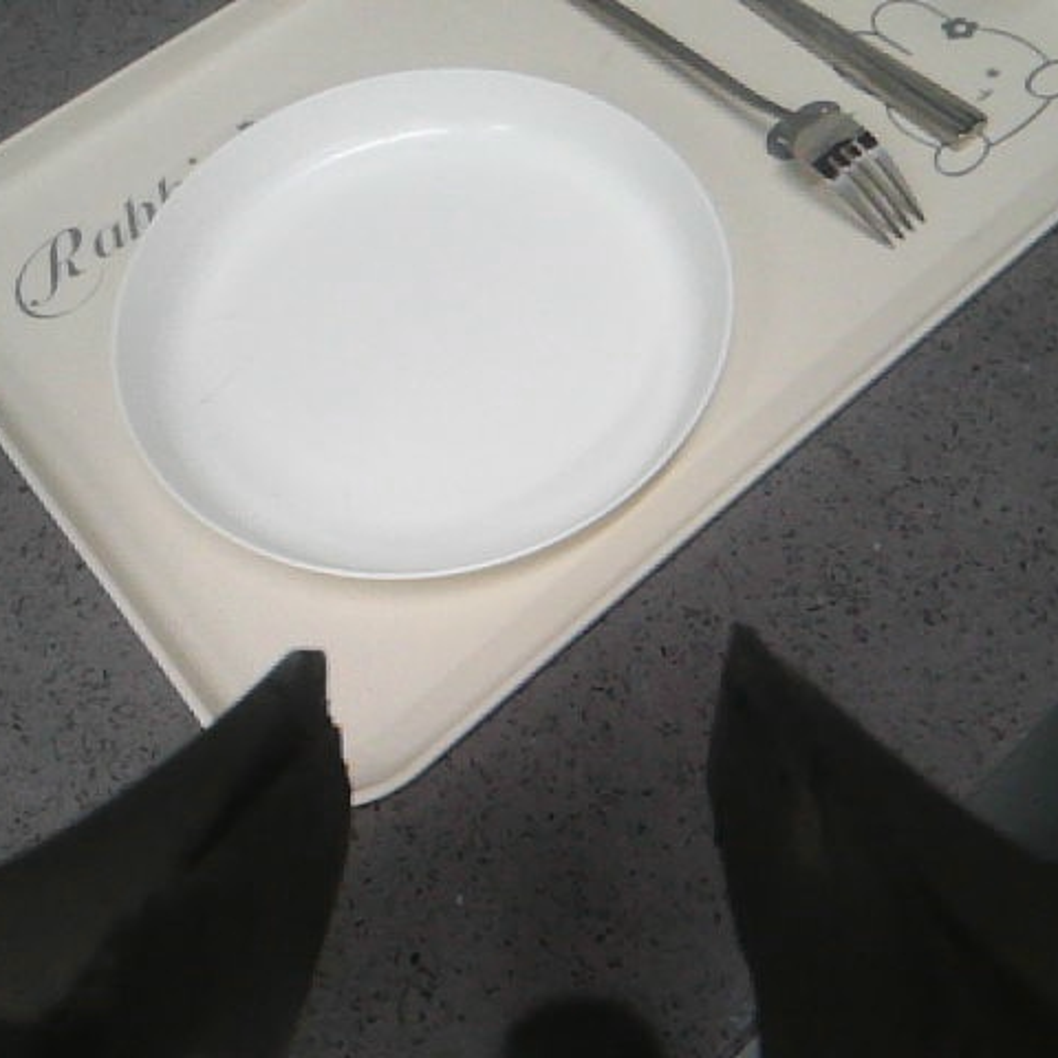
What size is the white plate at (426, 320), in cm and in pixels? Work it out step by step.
Real span ≈ 18.3 cm
Edge pixels: (117, 324), (728, 324)
Span in the image = 728 - 117 = 611 px
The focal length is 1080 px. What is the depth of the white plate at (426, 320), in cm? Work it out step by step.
Depth = focal length × real span / span in the image = 1080 × 18.3 / 611 = 32.3 cm
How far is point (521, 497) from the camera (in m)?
0.307
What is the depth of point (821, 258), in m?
0.339
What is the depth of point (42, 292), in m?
0.360
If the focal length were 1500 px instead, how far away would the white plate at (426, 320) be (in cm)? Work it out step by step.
Depth = focal length × real span / span in the image = 1500 × 18.3 / 611 = 44.9 cm
